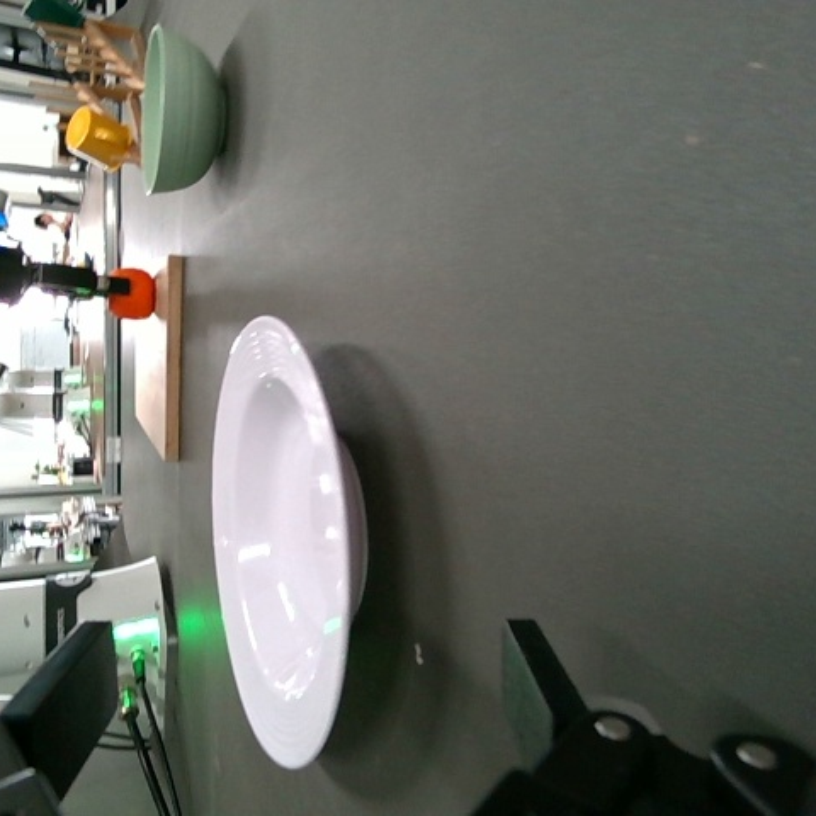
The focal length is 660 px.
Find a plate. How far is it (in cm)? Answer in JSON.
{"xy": [288, 488], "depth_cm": 37.3}
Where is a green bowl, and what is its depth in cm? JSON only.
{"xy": [186, 94], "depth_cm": 51.1}
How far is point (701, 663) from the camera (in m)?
0.145
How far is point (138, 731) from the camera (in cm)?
78.0
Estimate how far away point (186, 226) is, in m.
0.714
